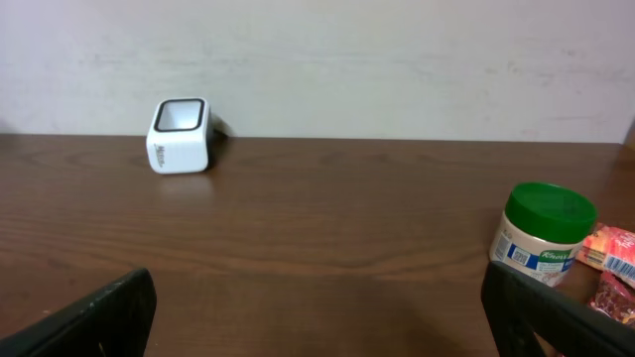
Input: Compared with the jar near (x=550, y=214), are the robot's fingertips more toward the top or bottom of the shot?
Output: bottom
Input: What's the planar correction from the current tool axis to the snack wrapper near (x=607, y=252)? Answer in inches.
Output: right: 11.4in and down: 5.1in
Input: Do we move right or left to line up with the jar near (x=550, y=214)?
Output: right
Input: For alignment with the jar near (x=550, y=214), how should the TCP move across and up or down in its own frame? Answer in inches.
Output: right: 7.9in and down: 2.8in
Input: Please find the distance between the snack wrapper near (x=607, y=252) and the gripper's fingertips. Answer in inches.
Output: 14.5in
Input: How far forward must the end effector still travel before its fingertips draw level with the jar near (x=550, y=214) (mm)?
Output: 166mm
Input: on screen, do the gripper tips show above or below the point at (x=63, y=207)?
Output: below
